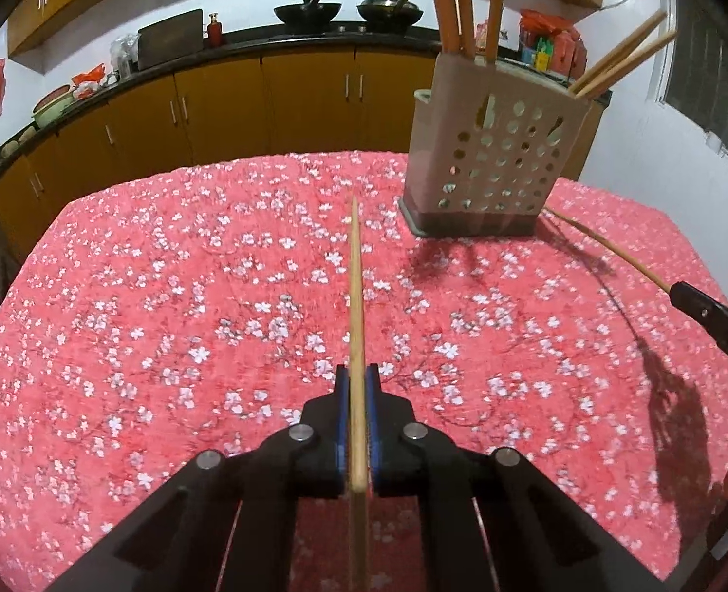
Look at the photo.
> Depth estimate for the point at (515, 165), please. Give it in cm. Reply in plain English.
It's 19.1 centimeters away.
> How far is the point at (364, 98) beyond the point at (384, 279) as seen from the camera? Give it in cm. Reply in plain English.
Roughly 87.8 centimeters.
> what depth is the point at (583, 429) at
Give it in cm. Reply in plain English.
The point at (583, 429) sits about 13.3 centimeters away.
